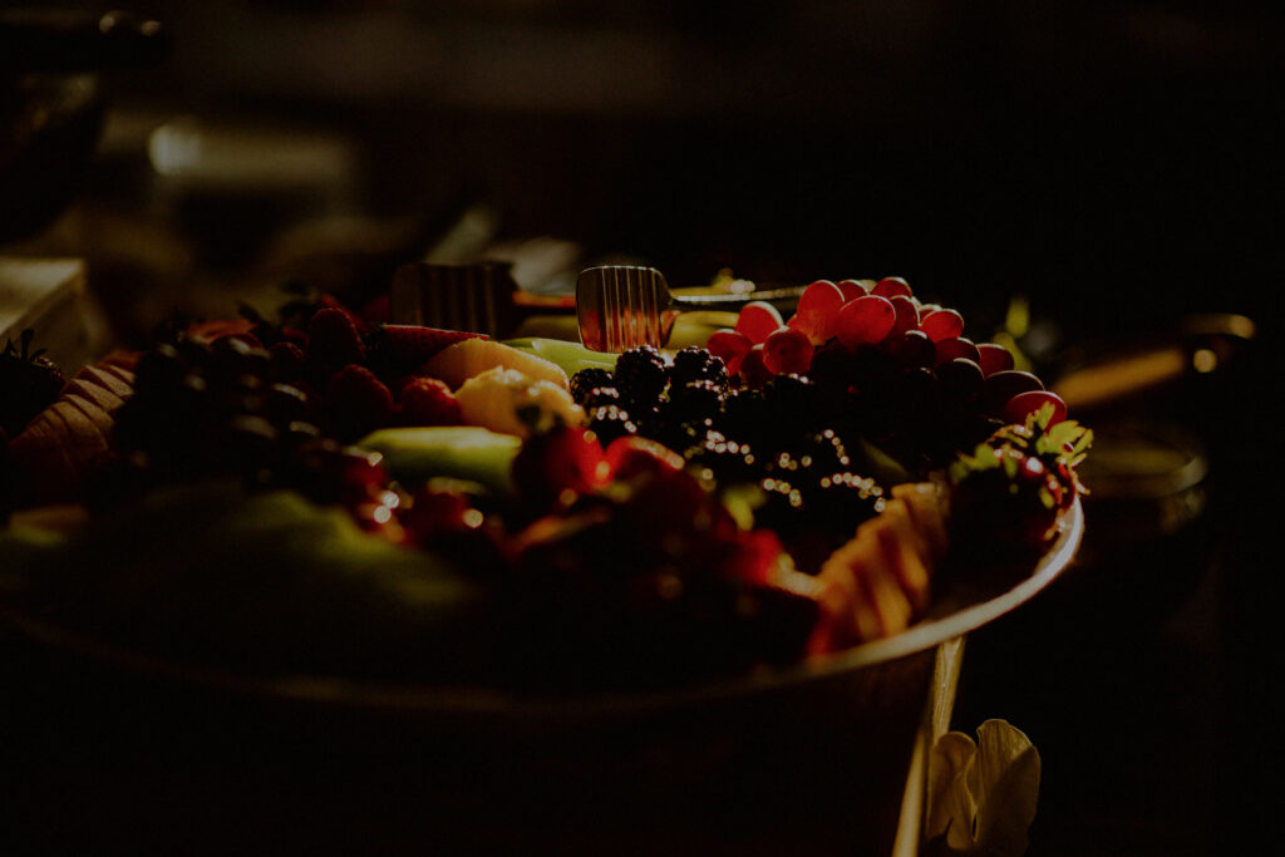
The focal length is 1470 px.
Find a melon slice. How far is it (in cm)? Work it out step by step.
Position in the image: (447, 453)
Edge pixels: (358, 444), (512, 462)
Size in the image = √((512 - 358)² + (462 - 444)²) = 155 px
Real size ≈ 5.2 cm
Depth = focal length · real size / size in the image = 1470 · 5.2 / 155 = 49.3 cm
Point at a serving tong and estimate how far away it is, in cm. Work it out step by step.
Position in the image: (645, 306)
Edge pixels: (576, 311), (802, 290)
Size in the image = √((802 - 576)² + (311 - 290)²) = 227 px
Real size ≈ 10.1 cm
Depth = focal length · real size / size in the image = 1470 · 10.1 / 227 = 65.4 cm
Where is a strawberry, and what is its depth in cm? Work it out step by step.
Position in the image: (1017, 484)
Edge pixels: (960, 555), (1071, 420)
Size in the image = √((1071 - 960)² + (555 - 420)²) = 175 px
Real size ≈ 6.0 cm
Depth = focal length · real size / size in the image = 1470 · 6.0 / 175 = 50.4 cm
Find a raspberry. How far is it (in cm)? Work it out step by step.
Position in the image: (358, 403)
Edge pixels: (355, 364), (360, 436)
Size in the image = √((360 - 355)² + (436 - 364)²) = 72 px
Real size ≈ 2.5 cm
Depth = focal length · real size / size in the image = 1470 · 2.5 / 72 = 51.0 cm
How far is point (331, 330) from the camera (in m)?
0.56
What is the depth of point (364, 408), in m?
0.52
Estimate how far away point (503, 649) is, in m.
0.42
